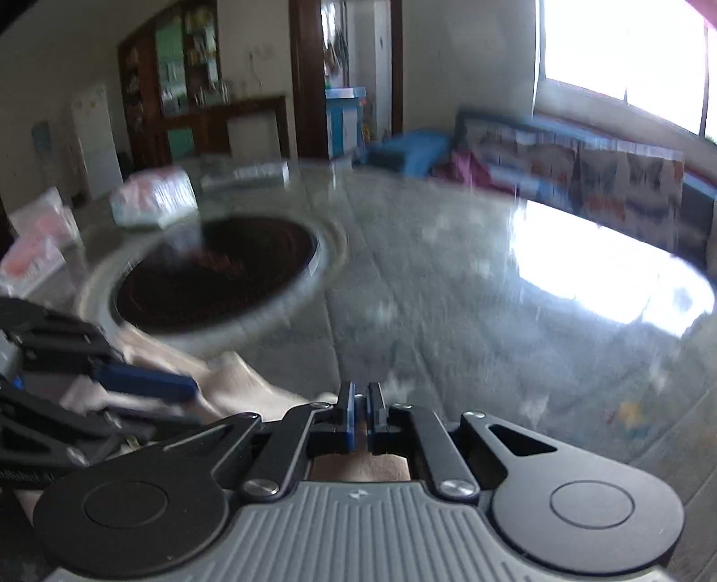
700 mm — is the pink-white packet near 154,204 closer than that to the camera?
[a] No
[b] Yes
[b]
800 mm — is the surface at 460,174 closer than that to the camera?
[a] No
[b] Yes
[a]
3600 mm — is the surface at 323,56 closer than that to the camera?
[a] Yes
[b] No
[a]
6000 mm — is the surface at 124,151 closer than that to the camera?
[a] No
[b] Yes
[b]
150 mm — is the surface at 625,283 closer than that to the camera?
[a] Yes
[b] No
[b]
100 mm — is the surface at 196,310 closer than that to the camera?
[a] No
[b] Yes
[a]
